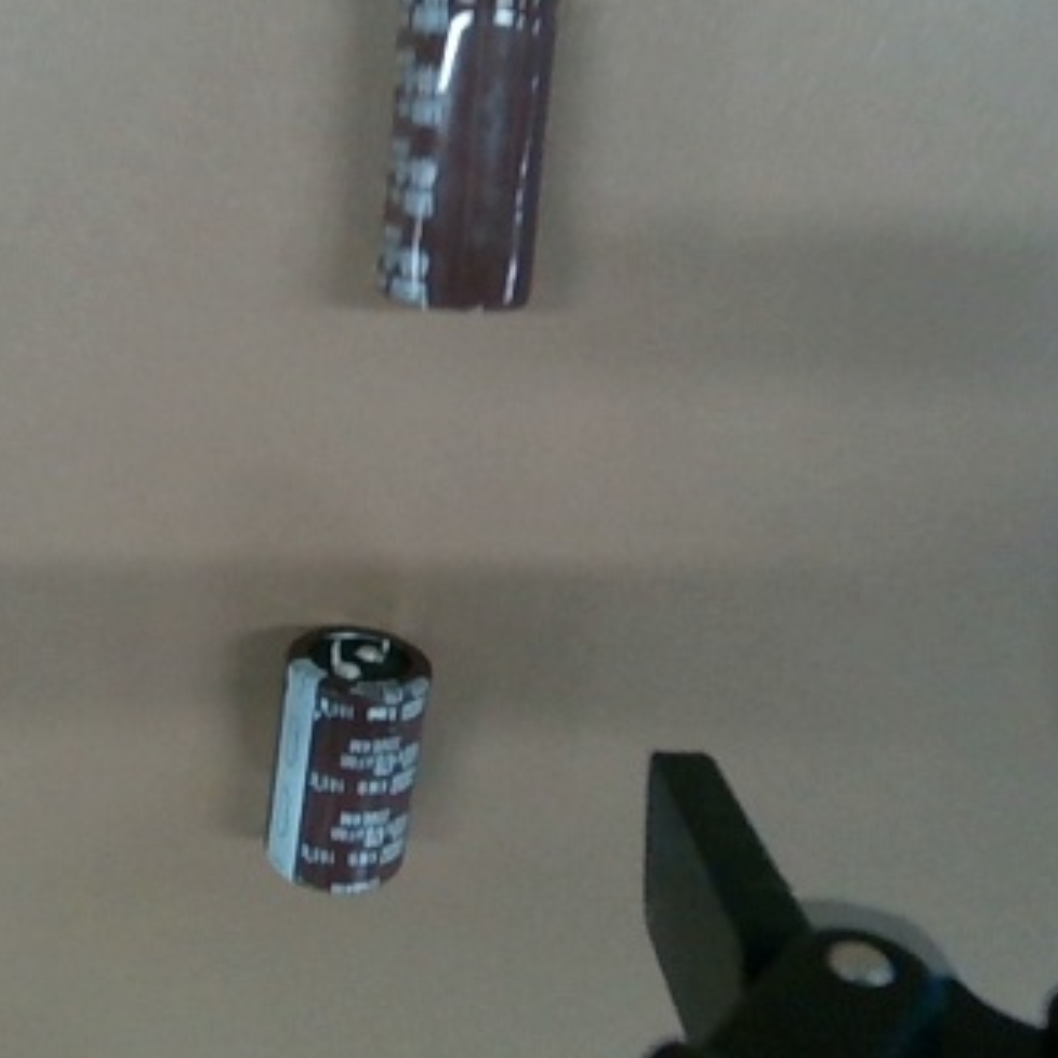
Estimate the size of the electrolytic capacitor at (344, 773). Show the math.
True size ≈ 5.2 cm
Opposite edges: (329, 890), (364, 629)
Apparent size = √((364 − 329)² + (890 − 629)²) = 263 px
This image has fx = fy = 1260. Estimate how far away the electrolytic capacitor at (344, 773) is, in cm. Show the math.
Depth = focal length × true size / apparent size = 1260 × 5.2 / 263 = 24.9 cm
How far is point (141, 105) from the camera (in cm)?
25.1
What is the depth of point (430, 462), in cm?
26.6
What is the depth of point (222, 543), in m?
0.269
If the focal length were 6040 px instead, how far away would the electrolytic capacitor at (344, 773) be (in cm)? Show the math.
Depth = focal length × true size / apparent size = 6040 × 5.2 / 263 = 119.4 cm
